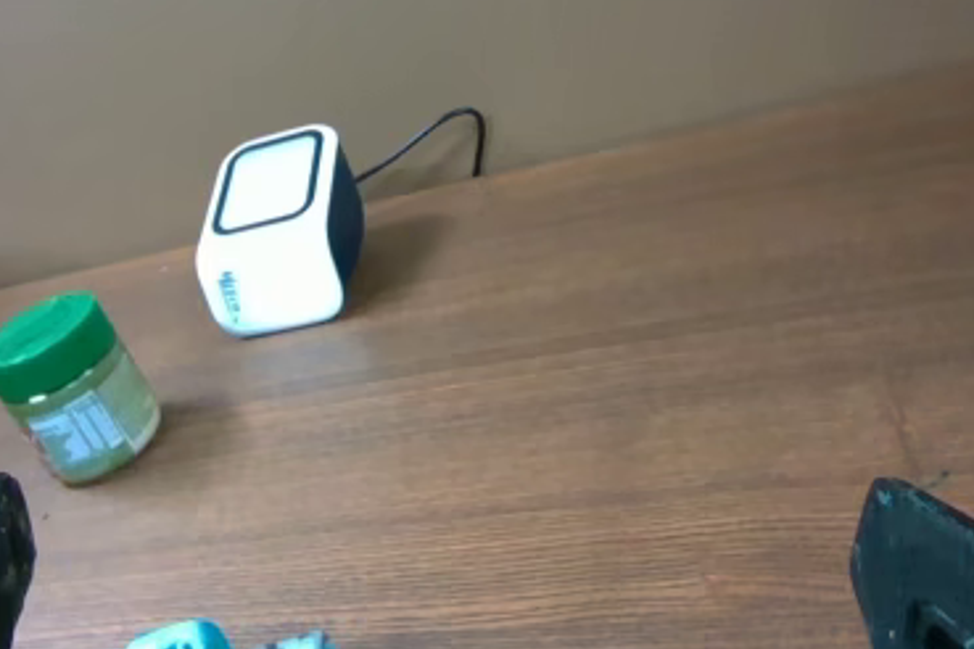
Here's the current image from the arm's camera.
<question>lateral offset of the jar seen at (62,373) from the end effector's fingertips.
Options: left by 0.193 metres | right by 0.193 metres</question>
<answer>left by 0.193 metres</answer>
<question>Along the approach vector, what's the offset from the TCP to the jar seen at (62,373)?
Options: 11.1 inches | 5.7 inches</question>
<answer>11.1 inches</answer>
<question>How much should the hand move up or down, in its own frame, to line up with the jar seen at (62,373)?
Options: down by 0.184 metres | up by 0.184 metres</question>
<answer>down by 0.184 metres</answer>
